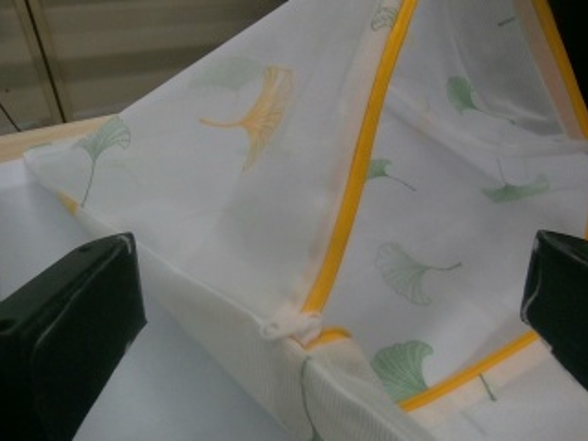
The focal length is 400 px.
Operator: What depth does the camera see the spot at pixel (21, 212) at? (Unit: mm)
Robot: Approx. 296 mm.
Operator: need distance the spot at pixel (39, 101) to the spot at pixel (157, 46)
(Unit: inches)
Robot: Approx. 17.6 in.
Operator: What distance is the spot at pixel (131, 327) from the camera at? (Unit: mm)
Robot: Approx. 83 mm.
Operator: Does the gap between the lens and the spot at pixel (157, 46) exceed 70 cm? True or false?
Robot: True.
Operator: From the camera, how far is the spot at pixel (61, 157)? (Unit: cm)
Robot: Approx. 32.4 cm.
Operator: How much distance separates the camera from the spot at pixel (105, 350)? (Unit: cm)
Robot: Approx. 7.3 cm.
